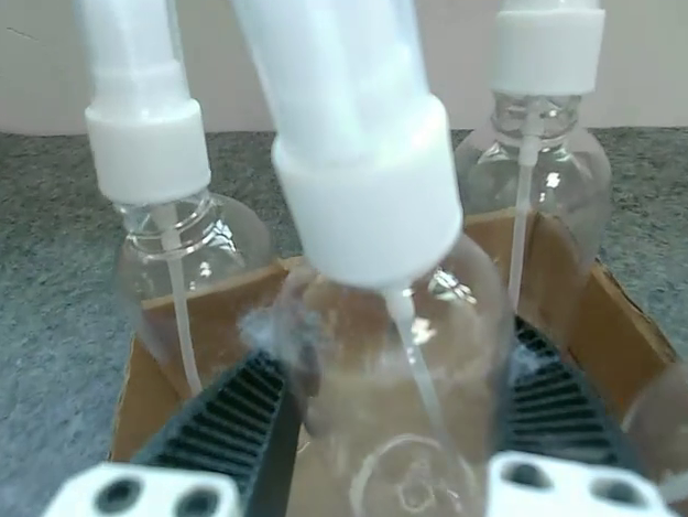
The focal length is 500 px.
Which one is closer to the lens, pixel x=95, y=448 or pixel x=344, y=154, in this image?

pixel x=344, y=154

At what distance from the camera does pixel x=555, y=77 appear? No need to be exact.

about 10 cm

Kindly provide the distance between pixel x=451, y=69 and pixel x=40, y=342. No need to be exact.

about 24 cm

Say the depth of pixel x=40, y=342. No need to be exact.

about 22 cm

